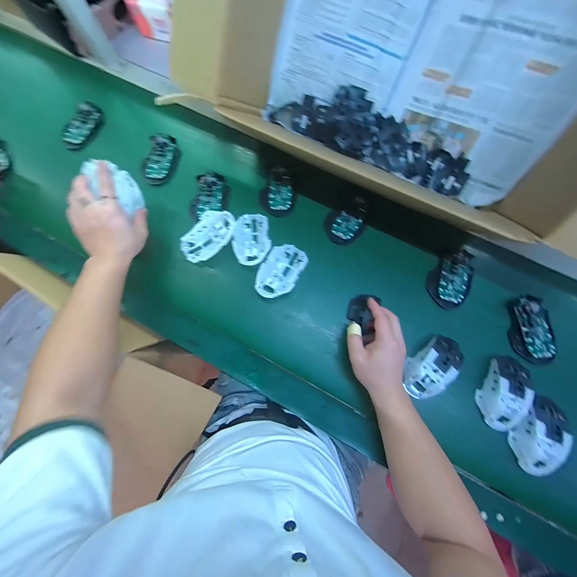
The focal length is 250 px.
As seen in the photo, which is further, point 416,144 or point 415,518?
point 416,144

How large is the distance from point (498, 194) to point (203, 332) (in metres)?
0.617

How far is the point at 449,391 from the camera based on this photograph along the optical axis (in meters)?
0.432

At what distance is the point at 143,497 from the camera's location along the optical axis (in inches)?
14.05

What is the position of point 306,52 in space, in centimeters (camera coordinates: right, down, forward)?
(3.3, -44.1, 46.1)

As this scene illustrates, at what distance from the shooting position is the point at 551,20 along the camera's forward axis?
1.166 ft

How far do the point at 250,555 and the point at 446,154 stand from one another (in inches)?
24.94

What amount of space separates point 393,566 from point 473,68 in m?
0.693

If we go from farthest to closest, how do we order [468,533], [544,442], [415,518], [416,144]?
[416,144] → [544,442] → [415,518] → [468,533]

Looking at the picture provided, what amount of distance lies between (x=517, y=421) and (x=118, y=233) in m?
0.695

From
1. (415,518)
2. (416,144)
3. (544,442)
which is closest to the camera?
(415,518)

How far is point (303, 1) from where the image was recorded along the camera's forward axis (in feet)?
1.394

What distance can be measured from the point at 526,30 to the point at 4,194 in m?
0.989

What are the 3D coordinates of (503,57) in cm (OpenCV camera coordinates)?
(34.1, -36.8, 39.4)

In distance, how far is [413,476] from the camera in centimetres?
33.3

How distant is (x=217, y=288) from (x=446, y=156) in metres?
0.503

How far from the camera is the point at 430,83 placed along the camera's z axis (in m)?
0.438

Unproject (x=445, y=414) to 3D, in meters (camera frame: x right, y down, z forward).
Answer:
(0.283, 0.229, 0.445)

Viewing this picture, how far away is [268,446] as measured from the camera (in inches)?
14.63

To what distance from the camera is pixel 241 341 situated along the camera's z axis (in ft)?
1.546

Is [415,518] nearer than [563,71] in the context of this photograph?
Yes

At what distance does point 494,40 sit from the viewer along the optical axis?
0.389 metres
